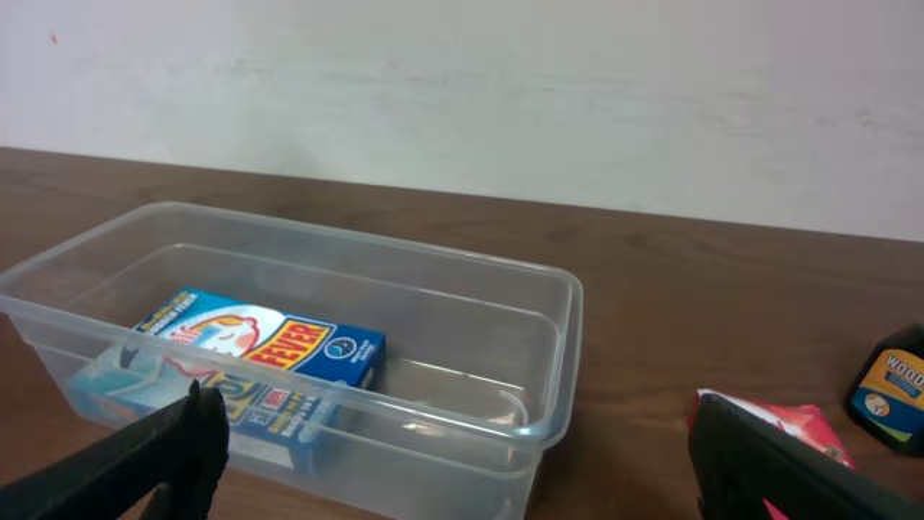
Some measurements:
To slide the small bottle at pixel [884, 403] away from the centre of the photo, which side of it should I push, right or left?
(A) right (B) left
B
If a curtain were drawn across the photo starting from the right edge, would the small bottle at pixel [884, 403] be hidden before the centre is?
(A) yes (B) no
A
